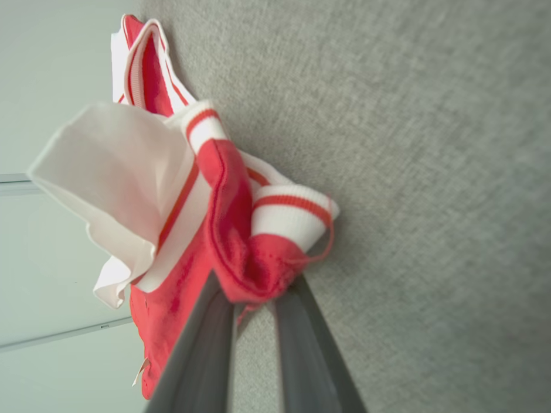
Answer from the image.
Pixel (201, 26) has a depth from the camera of 11.0 cm.
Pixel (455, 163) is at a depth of 5.7 cm.
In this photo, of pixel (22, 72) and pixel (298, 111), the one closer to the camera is pixel (298, 111).
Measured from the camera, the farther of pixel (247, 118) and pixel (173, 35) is pixel (173, 35).
